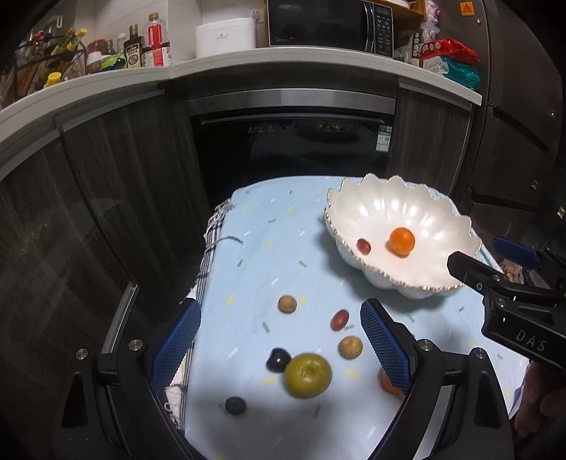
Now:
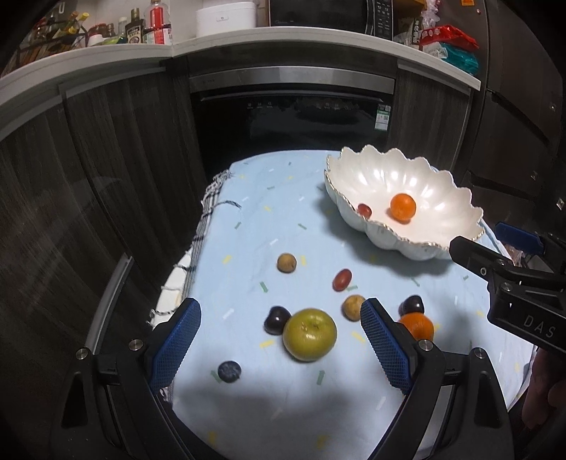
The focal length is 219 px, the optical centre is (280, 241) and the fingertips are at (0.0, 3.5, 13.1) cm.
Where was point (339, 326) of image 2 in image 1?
[334, 368]
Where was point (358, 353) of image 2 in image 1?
[352, 387]
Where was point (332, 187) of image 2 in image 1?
[332, 227]
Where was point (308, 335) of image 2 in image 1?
[305, 378]
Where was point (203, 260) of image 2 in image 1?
[207, 299]
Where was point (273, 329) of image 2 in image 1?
[274, 369]
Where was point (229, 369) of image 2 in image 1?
[235, 404]
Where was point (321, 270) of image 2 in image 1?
[319, 310]
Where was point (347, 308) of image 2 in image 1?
[343, 349]
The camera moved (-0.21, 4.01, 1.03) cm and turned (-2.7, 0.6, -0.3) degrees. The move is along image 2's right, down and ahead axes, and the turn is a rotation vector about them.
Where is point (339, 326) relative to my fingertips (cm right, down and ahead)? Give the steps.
Match in image 1: (334, 368)
Lens distortion: too large to triangulate
Depth by eye: about 20.7 cm
Right of the camera: about 6.0 cm
Down from the camera: about 8.7 cm
From the fingertips = (right, down, depth) - fingertips = (6.0, 8.7, 20.7) - (0.0, 3.5, 13.1) = (6.0, 5.2, 7.6) cm
If I closed now, would that point be between the fingertips? no
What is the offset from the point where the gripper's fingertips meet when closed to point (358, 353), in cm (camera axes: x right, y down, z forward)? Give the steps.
Match in image 1: (352, 387)
Lens distortion: too large to triangulate
Depth by eye: about 18.4 cm
Right of the camera: about 7.6 cm
Down from the camera: about 10.9 cm
From the fingertips = (right, down, depth) - fingertips = (7.6, 10.9, 18.4) - (0.0, 3.5, 13.1) = (7.6, 7.4, 5.3) cm
If I closed now, would that point be between the fingertips? no
